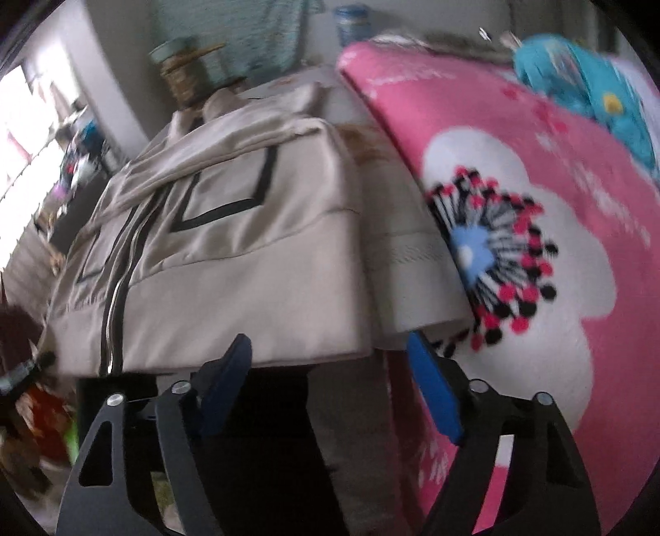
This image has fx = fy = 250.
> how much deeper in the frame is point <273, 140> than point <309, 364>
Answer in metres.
0.150 meters
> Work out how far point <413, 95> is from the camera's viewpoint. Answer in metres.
0.267 meters
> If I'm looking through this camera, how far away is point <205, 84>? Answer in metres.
1.447 meters
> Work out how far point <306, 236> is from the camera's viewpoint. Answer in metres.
0.172 meters
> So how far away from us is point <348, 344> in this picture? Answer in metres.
0.131 meters
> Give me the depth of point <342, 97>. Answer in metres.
0.337 meters
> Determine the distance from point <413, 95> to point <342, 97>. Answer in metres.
0.122 meters
